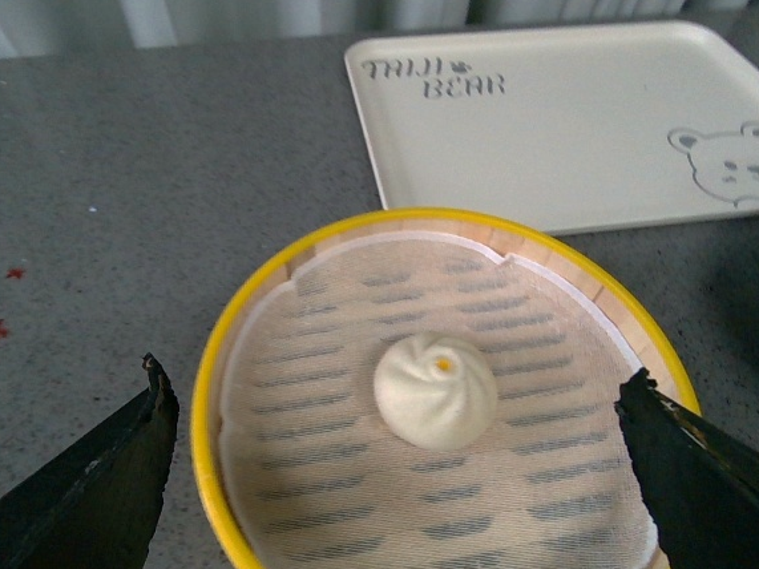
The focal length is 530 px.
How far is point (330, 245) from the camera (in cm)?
28.9
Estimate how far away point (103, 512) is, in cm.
7.4
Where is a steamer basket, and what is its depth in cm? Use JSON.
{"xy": [301, 497], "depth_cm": 23.0}
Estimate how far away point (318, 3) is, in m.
0.53
